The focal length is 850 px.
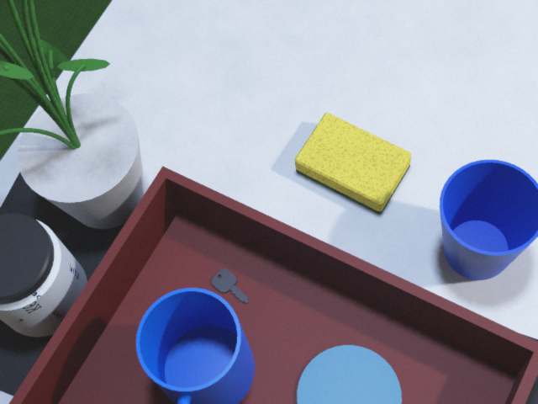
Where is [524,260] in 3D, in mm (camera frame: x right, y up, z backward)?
(245, -56, -814)

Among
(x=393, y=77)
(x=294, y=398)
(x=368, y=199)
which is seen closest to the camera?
(x=294, y=398)

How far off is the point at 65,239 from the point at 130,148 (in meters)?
0.143

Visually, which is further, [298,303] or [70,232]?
[70,232]

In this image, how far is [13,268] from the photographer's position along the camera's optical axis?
735 millimetres

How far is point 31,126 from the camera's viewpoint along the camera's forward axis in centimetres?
80.3

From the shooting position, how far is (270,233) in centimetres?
78.4

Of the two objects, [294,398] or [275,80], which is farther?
[275,80]

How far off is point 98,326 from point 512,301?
1.278 ft

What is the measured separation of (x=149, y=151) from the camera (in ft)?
2.953

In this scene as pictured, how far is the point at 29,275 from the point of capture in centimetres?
73.1

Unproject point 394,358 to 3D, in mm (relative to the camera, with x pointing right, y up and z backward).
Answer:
(116, -143, -782)

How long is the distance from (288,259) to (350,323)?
0.280ft

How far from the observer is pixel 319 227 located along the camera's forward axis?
0.847 metres

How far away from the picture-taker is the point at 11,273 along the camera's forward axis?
733 mm

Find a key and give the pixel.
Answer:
(228,284)

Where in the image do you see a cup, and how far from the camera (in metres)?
(487,217), 0.821 metres

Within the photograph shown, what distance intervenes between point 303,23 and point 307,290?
315mm

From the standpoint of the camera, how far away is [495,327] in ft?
2.338
